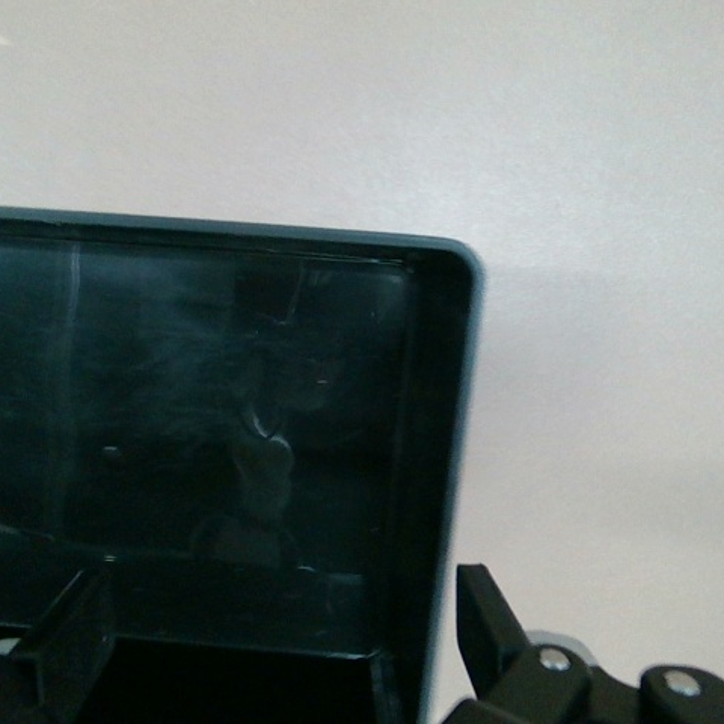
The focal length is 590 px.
Q1. How far must the end effector travel sideways and vertically to aim directly at the box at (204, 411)?
A1. 5.0 cm left, 1.9 cm up

Q2. How much further along its pointing direction must the tool tip go to reach the level of the box?
A2. about 14.4 cm

